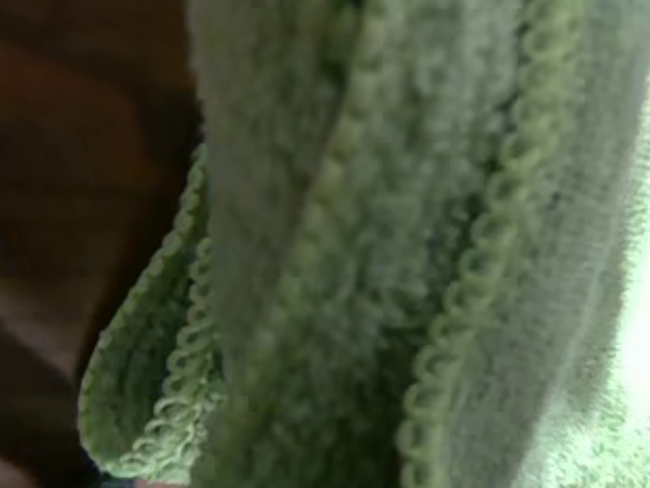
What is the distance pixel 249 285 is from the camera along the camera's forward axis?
6.3cm

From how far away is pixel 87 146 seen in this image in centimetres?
8.1

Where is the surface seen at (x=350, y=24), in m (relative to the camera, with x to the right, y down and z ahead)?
(0.002, -0.016, 0.051)

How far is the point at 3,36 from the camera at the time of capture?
0.236 feet

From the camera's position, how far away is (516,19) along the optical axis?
0.183 feet

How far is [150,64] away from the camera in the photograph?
3.24 inches

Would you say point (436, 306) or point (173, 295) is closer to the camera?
point (436, 306)

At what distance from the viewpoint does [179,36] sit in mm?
83

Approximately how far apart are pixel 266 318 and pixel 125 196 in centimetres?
3.5

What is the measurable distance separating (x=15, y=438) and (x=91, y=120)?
42 mm

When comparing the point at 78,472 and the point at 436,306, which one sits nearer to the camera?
the point at 436,306

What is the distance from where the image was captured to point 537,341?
0.07 meters

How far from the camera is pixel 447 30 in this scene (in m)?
0.05

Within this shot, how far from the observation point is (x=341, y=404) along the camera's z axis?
62mm

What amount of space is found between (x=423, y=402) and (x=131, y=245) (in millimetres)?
45

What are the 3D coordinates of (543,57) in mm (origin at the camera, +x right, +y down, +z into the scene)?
(19, -16, 57)

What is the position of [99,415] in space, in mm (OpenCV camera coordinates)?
(-28, 22, 89)

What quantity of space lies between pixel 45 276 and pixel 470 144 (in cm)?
5.4

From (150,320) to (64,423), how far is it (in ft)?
0.07

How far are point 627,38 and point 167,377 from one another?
2.62 inches
